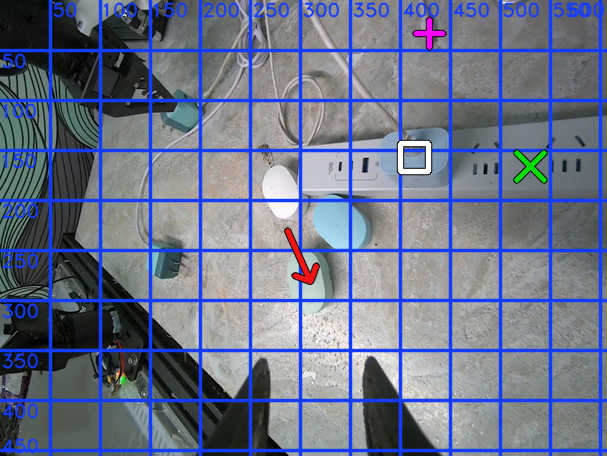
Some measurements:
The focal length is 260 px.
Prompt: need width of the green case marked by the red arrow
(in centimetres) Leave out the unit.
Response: 4.3

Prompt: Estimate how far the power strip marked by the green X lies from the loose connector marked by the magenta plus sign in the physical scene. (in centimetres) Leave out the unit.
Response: 14.9

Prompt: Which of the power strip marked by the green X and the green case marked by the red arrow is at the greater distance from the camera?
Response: green case

